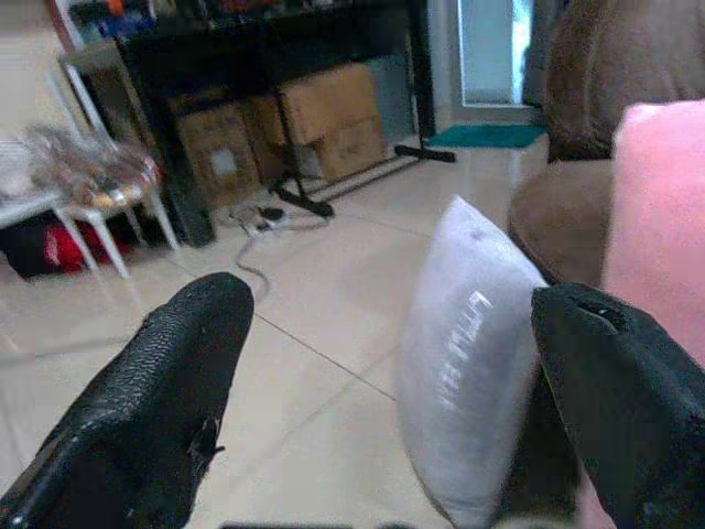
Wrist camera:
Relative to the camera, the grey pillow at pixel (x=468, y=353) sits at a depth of 48.3 cm.
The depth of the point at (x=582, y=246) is 48.2 cm.
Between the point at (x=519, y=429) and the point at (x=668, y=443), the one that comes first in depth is the point at (x=668, y=443).
